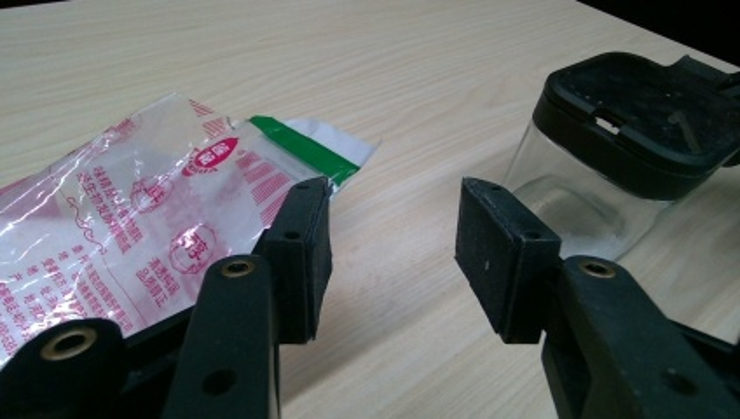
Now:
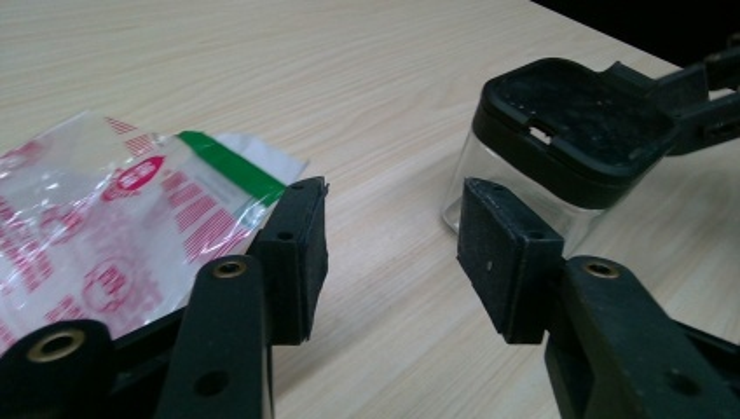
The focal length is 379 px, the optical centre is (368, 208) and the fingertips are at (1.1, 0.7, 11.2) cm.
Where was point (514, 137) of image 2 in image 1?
[579, 127]
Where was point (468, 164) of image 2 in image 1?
[525, 157]
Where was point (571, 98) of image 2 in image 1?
[639, 90]
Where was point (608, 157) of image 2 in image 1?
[681, 147]
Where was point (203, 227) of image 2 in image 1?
[277, 201]
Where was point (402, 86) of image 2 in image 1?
[453, 84]
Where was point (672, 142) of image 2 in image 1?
out of view
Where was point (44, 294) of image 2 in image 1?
[135, 255]
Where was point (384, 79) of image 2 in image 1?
[436, 77]
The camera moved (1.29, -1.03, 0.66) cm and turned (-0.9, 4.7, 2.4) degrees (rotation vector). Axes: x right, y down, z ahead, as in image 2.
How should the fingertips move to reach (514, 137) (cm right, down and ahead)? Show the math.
Match in image 1: (579, 127)
Lens distortion: small
Without the rotation = (579, 127) rotated by (0.9, -4.7, -2.4) degrees = (537, 116)
Shift in x = 537 - 514 = 23 px
Pixels from centre = 537 - 368 = 169 px
Depth = (focal length * move right - pixels from centre * move ahead) / shift = (379 * 1.29 - 169 * 0.66) / 23 = (488.91 - 111.54) / 23 = 377.37 / 23 = 16.4 cm
Right of the camera = (x - centre x) * depth / focal length = (514 - 368) * 16.4 / 379 = 6.3 cm
Down from the camera = (y - centre y) * depth / focal length = (137 - 208) * 16.4 / 379 = -3.1 cm
Offset = (right, down, depth) - fingertips = (6.3, -3.1, 16.4) - (1.1, 0.7, 11.2) = (5.2, -3.8, 5.2) cm
Between the fingers? no
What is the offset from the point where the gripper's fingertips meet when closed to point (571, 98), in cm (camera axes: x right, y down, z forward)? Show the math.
Match in image 1: (639, 90)
Lens distortion: small
Without the rotation = (639, 90) rotated by (0.9, -4.7, -2.4) degrees = (591, 80)
Shift in x = 591 - 571 = 20 px
Pixels from centre = 591 - 368 = 223 px
Depth = (focal length * move right - pixels from centre * move ahead) / shift = (379 * 1.29 - 223 * 0.66) / 20 = (488.91 - 147.18) / 20 = 341.73 / 20 = 17.1 cm
Right of the camera = (x - centre x) * depth / focal length = (571 - 368) * 17.1 / 379 = 9.2 cm
Down from the camera = (y - centre y) * depth / focal length = (98 - 208) * 17.1 / 379 = -5.0 cm
Offset = (right, down, depth) - fingertips = (9.2, -5.0, 17.1) - (1.1, 0.7, 11.2) = (8.1, -5.7, 5.9) cm
Between the fingers? no
